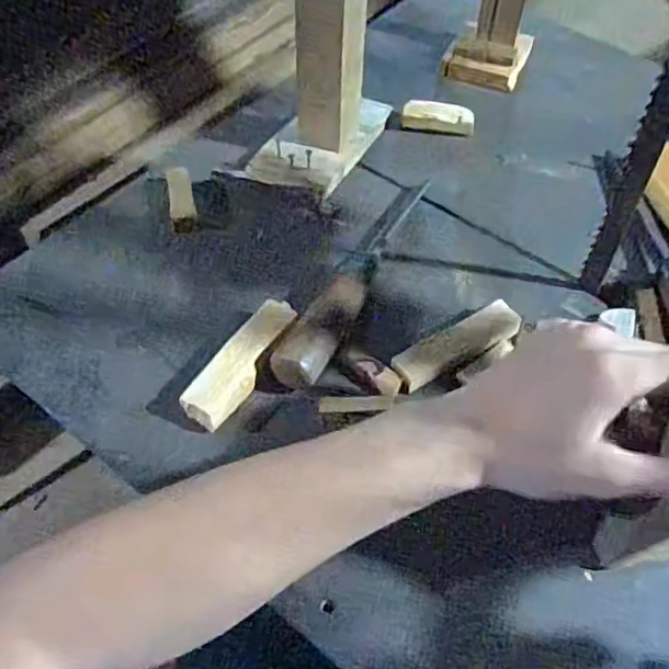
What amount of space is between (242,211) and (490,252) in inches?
7.94

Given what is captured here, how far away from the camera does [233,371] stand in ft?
1.336

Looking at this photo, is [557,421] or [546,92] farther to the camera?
[546,92]

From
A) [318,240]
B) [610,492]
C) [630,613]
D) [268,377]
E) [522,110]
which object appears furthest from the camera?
[522,110]

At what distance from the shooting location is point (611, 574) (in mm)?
353

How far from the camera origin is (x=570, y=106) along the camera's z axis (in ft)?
1.997

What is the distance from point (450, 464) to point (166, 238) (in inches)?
11.76

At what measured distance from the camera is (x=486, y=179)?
0.548 metres

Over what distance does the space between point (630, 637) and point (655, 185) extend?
358 mm

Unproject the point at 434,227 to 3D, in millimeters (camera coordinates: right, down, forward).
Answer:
(81, -86, 509)

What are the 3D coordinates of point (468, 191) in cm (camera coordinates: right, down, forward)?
(11.4, -12.1, 53.7)

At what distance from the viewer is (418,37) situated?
2.457ft

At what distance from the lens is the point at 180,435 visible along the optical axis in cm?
41.0

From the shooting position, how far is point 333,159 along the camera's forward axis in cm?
53.6

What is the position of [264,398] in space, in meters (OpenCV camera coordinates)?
(-0.046, 0.042, 0.413)

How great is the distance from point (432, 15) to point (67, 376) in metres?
0.576

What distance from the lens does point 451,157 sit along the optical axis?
0.560 m

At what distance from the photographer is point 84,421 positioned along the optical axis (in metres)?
0.415

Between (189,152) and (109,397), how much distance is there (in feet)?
0.762

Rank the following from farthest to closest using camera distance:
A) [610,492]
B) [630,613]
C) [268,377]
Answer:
[268,377]
[630,613]
[610,492]

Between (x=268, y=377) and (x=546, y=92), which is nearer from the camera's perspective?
(x=268, y=377)

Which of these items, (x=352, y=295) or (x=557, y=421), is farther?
(x=352, y=295)

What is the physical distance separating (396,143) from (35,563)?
17.09 inches
